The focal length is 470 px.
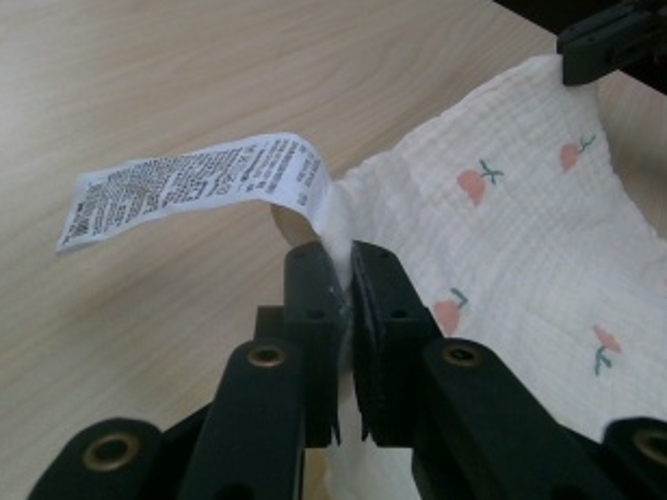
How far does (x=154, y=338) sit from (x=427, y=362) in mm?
119

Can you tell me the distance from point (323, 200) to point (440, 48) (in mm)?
322

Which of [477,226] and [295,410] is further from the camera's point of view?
[477,226]

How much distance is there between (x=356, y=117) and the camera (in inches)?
11.40

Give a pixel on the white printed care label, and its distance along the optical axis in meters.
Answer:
(193, 187), 0.128 meters

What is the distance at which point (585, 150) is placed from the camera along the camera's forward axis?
0.274m

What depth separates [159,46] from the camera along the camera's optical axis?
0.902 ft

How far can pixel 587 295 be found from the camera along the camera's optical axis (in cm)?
24.2

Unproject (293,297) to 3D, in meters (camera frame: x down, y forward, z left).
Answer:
(0.009, 0.086, 0.008)

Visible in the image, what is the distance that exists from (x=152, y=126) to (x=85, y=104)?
0.113 feet

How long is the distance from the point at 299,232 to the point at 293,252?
1.6cm

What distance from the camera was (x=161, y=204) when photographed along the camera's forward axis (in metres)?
0.131

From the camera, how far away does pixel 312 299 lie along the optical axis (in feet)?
0.278

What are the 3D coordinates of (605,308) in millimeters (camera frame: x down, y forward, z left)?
(28, 240, -131)

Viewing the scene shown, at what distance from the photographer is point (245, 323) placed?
177 mm

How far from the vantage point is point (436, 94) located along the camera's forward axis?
0.339 meters

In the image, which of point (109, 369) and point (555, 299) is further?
point (555, 299)

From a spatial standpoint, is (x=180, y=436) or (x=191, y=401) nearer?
(x=180, y=436)
